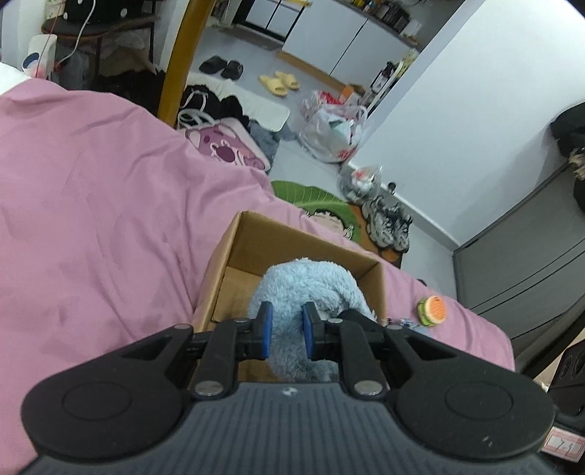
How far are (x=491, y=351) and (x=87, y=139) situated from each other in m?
0.835

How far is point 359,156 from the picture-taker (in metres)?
1.260

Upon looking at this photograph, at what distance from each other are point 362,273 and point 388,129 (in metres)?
1.061

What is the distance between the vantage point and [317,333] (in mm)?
106

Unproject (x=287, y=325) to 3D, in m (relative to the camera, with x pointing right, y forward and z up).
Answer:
(0.000, 0.146, -0.045)

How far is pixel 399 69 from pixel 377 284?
1.327 metres

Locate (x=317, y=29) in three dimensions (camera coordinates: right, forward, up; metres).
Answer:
(0.235, 1.674, 1.733)

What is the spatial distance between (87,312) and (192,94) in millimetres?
988

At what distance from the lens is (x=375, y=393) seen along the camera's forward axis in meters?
0.057

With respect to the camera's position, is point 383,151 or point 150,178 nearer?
point 150,178

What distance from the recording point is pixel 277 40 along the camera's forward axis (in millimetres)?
2167

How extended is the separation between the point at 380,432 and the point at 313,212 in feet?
3.521

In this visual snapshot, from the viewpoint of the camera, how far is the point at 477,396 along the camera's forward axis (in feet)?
0.154

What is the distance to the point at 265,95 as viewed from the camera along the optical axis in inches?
57.07

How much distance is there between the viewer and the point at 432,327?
0.395m

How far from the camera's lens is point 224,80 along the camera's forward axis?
4.353 ft

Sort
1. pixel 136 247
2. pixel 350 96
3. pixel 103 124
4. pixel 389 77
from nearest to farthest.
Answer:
1. pixel 136 247
2. pixel 103 124
3. pixel 389 77
4. pixel 350 96

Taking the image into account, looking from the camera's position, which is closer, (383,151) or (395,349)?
(395,349)

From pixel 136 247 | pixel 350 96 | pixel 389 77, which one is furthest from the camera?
pixel 350 96

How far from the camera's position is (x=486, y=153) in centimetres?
99.6

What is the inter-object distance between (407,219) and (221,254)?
44.82 inches

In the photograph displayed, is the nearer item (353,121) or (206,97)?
(206,97)

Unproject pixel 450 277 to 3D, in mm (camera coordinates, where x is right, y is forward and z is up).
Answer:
(931, 1362, -188)
